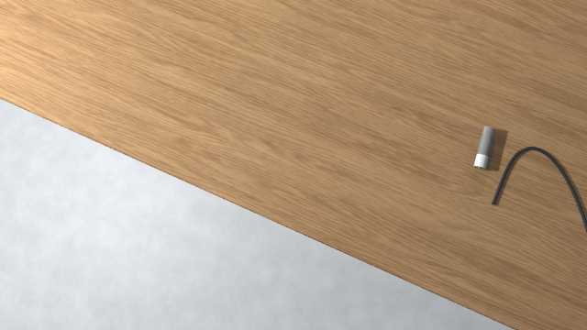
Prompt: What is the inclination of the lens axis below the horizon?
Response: 81 deg.

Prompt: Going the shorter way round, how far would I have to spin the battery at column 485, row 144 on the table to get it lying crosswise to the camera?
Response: 74 deg.

